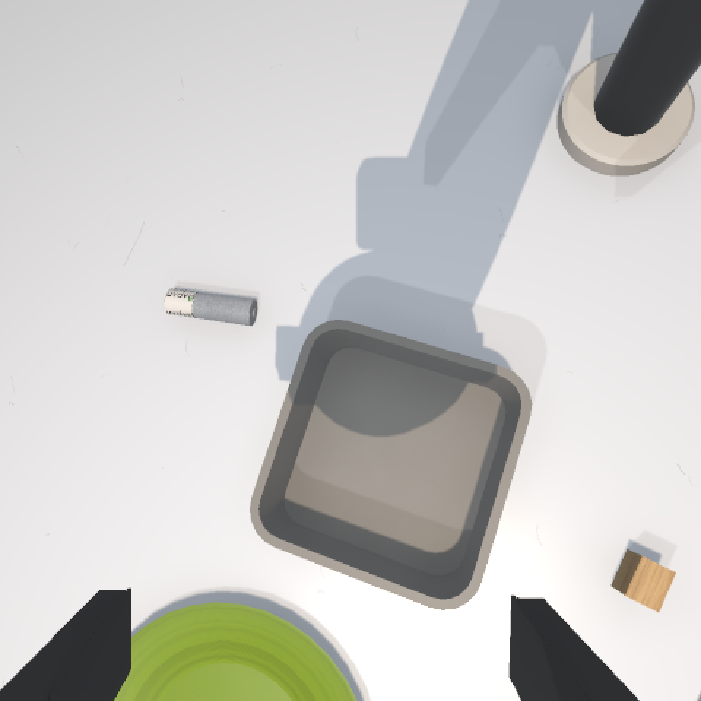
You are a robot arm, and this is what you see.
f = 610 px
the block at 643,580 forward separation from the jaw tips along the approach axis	25.1 cm
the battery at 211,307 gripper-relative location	8.6 cm to the left / 7.6 cm up / 34.4 cm forward
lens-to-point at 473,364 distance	37.7 cm
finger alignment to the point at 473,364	9.3 cm to the right / 3.9 cm up
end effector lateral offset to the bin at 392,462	5.1 cm to the right
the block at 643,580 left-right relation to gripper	right
